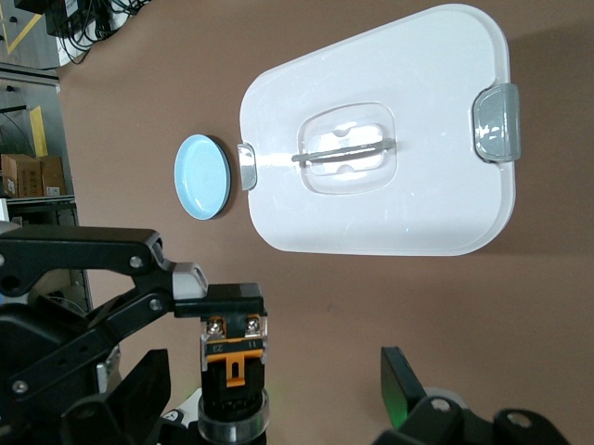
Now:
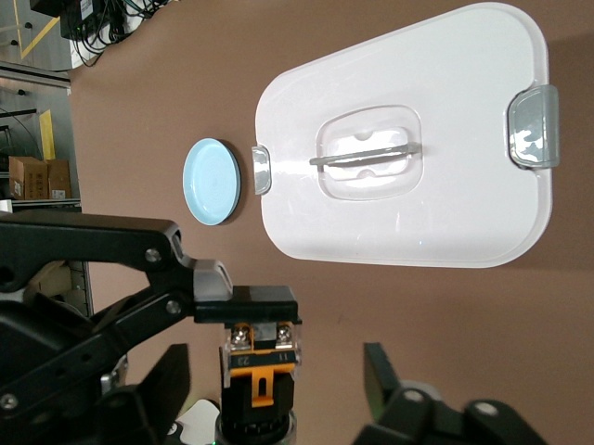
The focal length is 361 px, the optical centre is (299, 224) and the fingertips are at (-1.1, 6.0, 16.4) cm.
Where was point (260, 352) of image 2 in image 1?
[232, 341]
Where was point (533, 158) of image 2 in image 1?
[496, 153]
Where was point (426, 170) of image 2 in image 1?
[400, 164]
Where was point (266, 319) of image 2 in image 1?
[236, 312]
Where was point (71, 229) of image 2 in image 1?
[66, 242]
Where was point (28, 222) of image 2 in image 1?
[29, 237]
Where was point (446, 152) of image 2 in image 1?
[418, 147]
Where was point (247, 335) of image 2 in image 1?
[221, 326]
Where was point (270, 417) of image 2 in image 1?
[244, 395]
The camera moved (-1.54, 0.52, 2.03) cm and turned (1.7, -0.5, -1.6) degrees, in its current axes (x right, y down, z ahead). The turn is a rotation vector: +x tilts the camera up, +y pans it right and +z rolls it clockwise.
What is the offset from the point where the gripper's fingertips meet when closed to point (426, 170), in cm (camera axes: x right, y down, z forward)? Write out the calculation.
Same point in image 1: (400, 164)
Lens distortion: small
Without the rotation = (400, 164) rotated by (-1.7, 0.5, 1.6) degrees = (404, 178)
Parallax in x = 404 - 426 = -22 px
Pixels from centre = 404 - 299 = 105 px
Depth = (focal length * move right - pixels from centre * move ahead) / parallax = (361 * (-1.54) - 105 * 2.03) / (-22) = (-555.94 - 213.15) / (-22) = -769.09 / (-22) = 35.0 cm
Right of the camera = (x - centre x) * depth / focal length = (426 - 299) * 35.0 / 361 = 12.3 cm
Down from the camera = (y - centre y) * depth / focal length = (170 - 224) * 35.0 / 361 = -5.2 cm
Offset = (right, down, depth) - fingertips = (12.3, -5.2, 35.0) - (-1.1, 6.0, 16.4) = (13.4, -11.2, 18.6) cm
Would closing now pinch that exact spot? no
